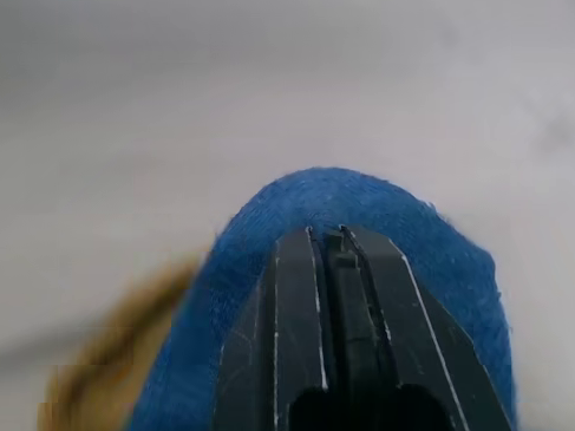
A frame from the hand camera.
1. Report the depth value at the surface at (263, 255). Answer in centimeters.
Approximately 10.4cm.
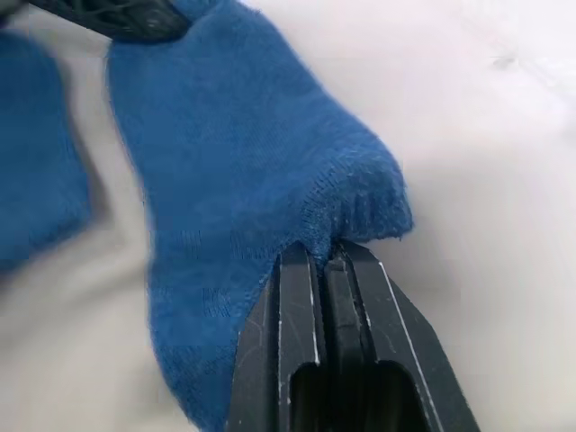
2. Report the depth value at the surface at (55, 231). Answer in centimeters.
Approximately 12.9cm.
